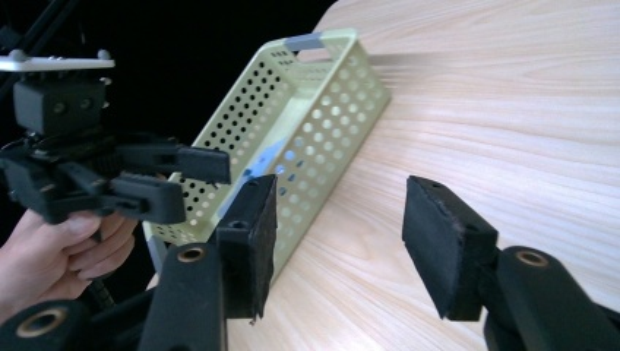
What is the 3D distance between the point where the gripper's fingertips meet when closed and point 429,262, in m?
0.04

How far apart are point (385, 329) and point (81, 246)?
218 millimetres

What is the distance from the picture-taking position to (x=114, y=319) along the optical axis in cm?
6.0

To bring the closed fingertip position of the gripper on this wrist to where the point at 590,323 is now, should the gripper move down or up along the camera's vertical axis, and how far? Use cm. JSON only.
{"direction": "down", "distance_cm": 1.6}

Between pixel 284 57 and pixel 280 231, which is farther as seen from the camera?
pixel 284 57

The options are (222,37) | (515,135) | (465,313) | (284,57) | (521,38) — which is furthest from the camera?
(222,37)

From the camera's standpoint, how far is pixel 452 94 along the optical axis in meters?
0.28

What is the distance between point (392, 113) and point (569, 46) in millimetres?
144

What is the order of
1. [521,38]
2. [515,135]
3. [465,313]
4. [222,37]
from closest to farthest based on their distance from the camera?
[465,313] < [515,135] < [521,38] < [222,37]

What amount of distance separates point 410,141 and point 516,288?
0.800 ft

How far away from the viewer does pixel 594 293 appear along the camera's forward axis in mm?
160

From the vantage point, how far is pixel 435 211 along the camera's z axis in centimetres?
8.2

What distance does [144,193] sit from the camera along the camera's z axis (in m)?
0.17

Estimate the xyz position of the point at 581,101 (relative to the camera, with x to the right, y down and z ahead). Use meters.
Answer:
(0.178, -0.048, 0.206)

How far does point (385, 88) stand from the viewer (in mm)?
331

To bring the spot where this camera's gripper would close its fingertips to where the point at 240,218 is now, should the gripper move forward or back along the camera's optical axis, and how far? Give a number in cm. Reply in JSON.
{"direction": "back", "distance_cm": 3.9}

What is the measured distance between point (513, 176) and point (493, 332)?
18.1cm

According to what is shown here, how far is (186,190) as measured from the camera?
44.1 cm

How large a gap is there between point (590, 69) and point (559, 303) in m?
0.24

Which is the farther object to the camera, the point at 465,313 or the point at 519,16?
the point at 519,16

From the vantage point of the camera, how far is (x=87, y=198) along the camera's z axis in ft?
0.57

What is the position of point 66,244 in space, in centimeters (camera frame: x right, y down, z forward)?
(-15.8, 4.5, 20.5)

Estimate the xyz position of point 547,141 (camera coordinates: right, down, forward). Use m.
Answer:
(0.158, -0.023, 0.209)

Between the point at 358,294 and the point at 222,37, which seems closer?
the point at 358,294

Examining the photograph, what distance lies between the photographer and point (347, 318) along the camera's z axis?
246mm

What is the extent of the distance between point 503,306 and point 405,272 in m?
0.18

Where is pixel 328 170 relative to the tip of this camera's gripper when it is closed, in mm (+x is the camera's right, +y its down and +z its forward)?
(10, -11, 205)
